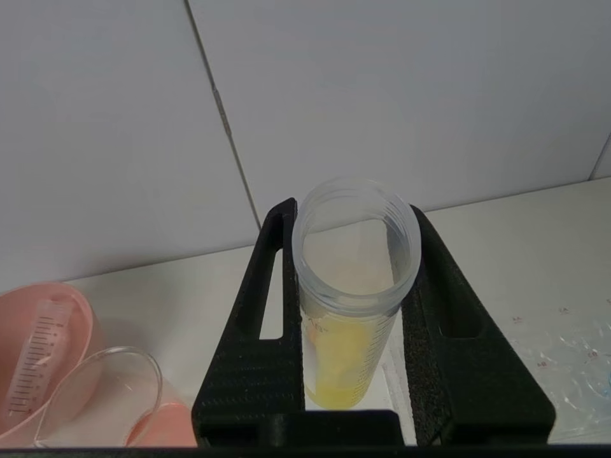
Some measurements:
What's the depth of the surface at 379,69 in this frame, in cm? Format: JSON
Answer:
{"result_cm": 36}
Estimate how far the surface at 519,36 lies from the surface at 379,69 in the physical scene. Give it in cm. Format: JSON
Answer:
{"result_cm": 12}
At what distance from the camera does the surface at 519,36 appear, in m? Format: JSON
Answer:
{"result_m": 0.35}
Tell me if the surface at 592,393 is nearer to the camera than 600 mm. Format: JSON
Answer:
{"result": true}
